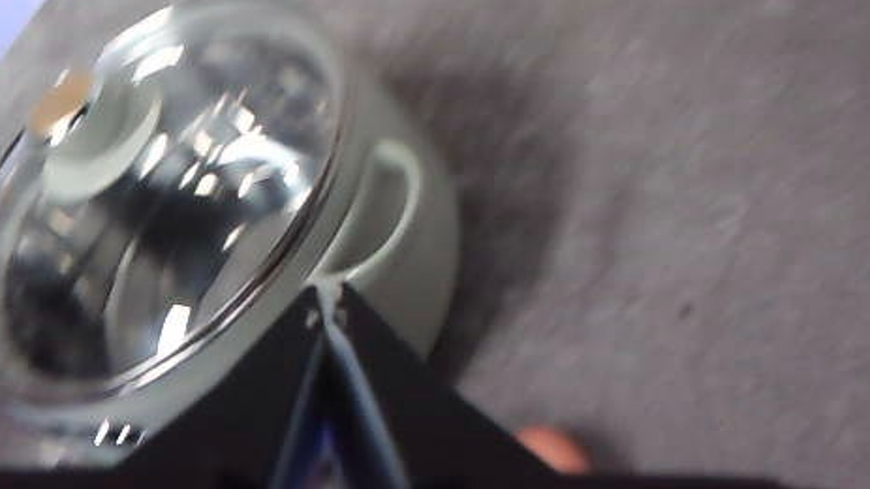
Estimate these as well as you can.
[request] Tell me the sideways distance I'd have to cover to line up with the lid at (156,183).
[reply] Looks like 10.0 cm to the left.
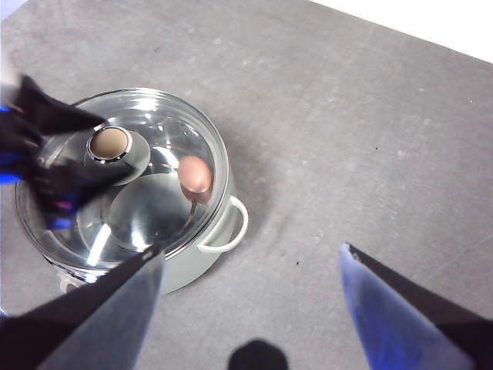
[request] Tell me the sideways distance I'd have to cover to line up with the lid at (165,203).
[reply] Looks like 12.8 cm to the left.
